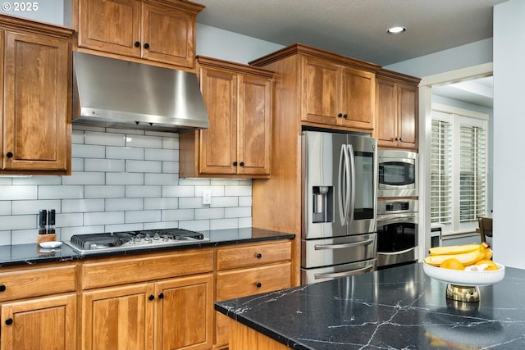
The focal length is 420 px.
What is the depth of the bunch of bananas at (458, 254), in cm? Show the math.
Opposite edges: (424, 259), (491, 259)
True size ≈ 26.7 cm
Size in pixels = 491 - 424 = 67 px
Depth = focal length * true size / size in pixels = 420 * 26.7 / 67 = 167.4 cm
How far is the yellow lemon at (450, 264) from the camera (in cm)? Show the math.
Opposite edges: (441, 263), (465, 266)
True size ≈ 9.1 cm
Size in pixels = sqrt((465 - 441)^2 + (266 - 263)^2) = 24 px
Depth = focal length * true size / size in pixels = 420 * 9.1 / 24 = 159.2 cm
